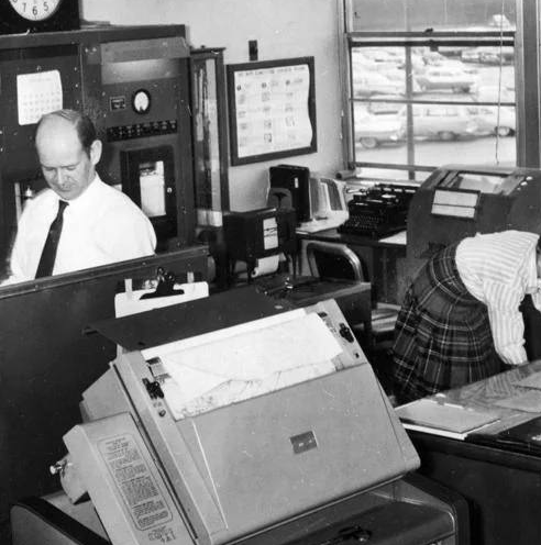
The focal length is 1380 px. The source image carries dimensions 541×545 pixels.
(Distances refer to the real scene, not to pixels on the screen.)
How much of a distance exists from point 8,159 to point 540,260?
237cm

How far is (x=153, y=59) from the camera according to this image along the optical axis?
632 centimetres

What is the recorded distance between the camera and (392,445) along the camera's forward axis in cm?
300

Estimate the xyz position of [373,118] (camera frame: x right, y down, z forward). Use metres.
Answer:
(0.60, -0.91, 8.05)

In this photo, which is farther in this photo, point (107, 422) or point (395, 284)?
point (395, 284)

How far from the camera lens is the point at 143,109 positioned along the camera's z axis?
6.34m

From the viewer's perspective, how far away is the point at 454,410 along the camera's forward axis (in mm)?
4159

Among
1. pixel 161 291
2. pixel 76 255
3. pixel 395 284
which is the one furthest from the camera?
pixel 395 284

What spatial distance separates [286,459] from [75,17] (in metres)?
3.93

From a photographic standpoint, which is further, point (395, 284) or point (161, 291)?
point (395, 284)

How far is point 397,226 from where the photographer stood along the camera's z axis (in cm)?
701

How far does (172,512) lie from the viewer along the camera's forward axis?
267 centimetres

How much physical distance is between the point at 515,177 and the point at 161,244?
169 centimetres

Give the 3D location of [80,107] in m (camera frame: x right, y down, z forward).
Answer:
(-0.83, -0.73, 6.03)

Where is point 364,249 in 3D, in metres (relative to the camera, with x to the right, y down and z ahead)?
(0.48, -0.12, 7.07)

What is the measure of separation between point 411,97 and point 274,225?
4.67 ft

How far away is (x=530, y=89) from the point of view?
7082 millimetres

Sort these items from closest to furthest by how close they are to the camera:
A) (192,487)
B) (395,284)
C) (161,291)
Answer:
(192,487) → (161,291) → (395,284)

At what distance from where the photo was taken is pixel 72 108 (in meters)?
6.03

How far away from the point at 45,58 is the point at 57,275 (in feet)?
9.88

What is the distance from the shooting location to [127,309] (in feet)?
10.5

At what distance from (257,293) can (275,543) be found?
21.8 inches

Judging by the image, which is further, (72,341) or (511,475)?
(511,475)
